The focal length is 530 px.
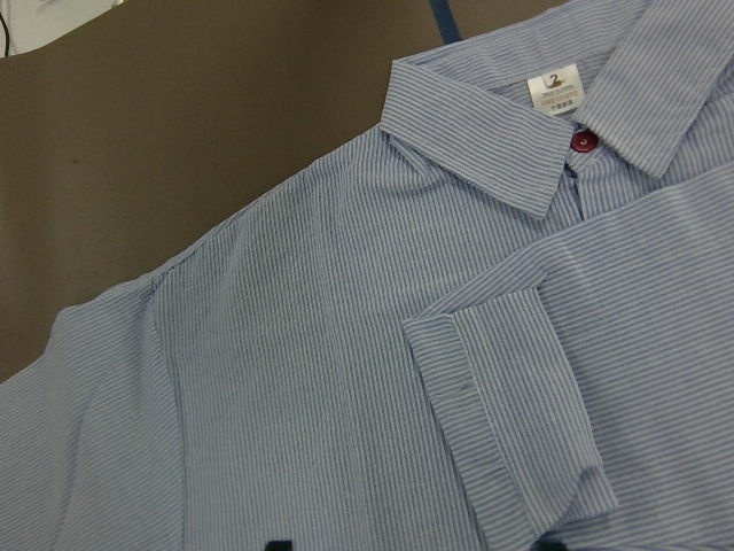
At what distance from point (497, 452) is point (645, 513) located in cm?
6.5

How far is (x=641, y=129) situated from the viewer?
0.852 ft

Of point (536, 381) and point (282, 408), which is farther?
point (282, 408)

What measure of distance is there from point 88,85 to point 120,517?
30.3 cm

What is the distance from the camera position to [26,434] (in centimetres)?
34.2

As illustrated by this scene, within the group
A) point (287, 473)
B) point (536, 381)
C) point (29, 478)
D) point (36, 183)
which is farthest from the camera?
point (36, 183)

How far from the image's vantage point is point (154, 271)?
1.111ft

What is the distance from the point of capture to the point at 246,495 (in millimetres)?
284

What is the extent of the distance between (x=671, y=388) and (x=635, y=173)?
10.3 centimetres

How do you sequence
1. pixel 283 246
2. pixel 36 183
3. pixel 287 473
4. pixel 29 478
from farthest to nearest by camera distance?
pixel 36 183
pixel 29 478
pixel 283 246
pixel 287 473

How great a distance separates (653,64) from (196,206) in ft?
0.89

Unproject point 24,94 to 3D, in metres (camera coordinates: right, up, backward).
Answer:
(-0.271, 0.141, -0.417)

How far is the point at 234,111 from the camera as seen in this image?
347 mm

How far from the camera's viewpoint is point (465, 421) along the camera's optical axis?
25.5 cm

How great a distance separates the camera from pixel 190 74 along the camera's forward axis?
1.201ft

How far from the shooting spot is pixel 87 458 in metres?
0.32

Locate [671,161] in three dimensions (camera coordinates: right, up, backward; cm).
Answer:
(14.6, 5.4, -25.5)

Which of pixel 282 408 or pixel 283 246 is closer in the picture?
pixel 282 408

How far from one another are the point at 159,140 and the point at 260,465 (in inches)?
8.86

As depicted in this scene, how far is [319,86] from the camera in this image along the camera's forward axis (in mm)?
331

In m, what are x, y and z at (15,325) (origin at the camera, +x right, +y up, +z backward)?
(-0.244, -0.036, -0.366)

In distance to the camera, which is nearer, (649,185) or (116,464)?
(649,185)

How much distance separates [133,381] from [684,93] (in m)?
0.34
